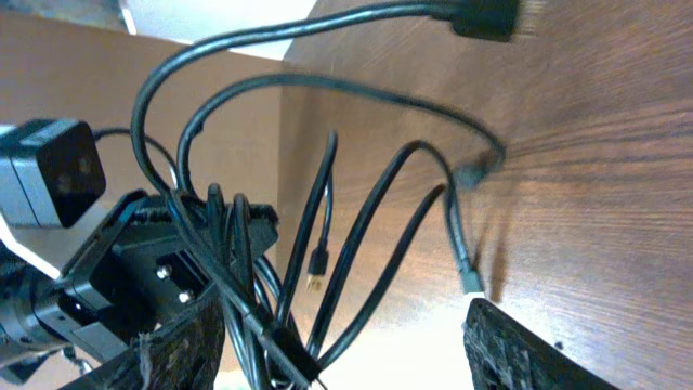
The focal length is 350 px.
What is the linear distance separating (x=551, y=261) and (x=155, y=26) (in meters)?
0.951

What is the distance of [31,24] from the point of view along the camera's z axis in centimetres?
77.6

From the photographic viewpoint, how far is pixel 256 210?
0.664 feet

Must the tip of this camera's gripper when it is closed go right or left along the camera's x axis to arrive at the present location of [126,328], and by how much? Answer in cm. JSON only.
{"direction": "left", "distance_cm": 11.1}

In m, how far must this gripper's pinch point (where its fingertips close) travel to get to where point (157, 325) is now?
0.156

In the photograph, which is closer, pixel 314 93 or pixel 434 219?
pixel 434 219

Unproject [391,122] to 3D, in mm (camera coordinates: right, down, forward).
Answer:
(57, -85, 424)

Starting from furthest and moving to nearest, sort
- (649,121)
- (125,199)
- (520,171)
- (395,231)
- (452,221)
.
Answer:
(395,231) → (452,221) → (520,171) → (125,199) → (649,121)

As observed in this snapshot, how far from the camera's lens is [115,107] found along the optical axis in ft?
2.687

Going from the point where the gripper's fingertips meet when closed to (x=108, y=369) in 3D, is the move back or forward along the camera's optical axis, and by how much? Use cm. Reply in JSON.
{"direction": "back", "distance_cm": 3.5}

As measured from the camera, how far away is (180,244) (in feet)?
0.599

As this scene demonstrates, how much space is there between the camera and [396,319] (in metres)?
0.391

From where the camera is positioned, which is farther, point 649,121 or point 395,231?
point 395,231

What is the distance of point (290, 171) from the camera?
834mm

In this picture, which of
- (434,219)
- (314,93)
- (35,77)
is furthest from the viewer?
(35,77)

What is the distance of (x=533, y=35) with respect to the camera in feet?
0.815

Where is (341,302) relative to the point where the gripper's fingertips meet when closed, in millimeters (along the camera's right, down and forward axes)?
(-3, 130, 436)

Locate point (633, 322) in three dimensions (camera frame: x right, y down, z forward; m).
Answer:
(0.154, 0.068, 0.184)

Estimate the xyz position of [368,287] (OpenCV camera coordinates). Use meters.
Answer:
(0.032, 0.122, 0.457)

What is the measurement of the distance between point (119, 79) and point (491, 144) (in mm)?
883

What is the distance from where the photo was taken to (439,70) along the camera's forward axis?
343 mm

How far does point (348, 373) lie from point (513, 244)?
349mm

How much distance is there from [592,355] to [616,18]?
194 millimetres

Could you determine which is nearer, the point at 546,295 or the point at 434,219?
the point at 546,295

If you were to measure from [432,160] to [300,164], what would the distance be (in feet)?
1.511

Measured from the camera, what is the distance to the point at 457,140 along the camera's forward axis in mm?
316

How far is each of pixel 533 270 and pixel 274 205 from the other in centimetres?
77.7
